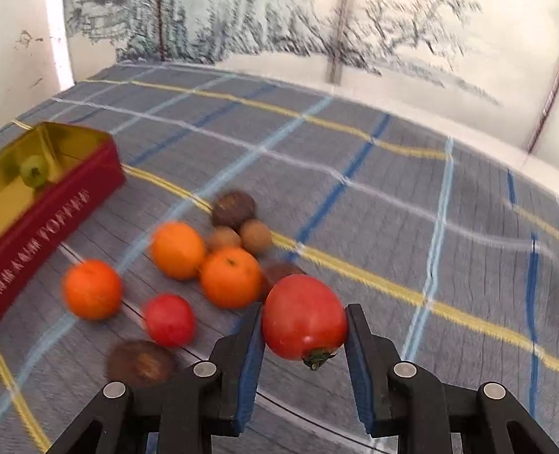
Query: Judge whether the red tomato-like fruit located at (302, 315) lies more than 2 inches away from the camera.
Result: Yes.
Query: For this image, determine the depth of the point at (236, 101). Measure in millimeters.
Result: Looks like 438 millimeters.
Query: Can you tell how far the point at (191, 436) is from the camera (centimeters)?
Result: Roughly 5.4 centimeters.
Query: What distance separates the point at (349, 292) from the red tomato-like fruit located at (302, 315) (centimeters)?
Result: approx 10.9 centimeters
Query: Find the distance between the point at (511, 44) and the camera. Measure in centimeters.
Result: Approximately 39.9 centimeters.
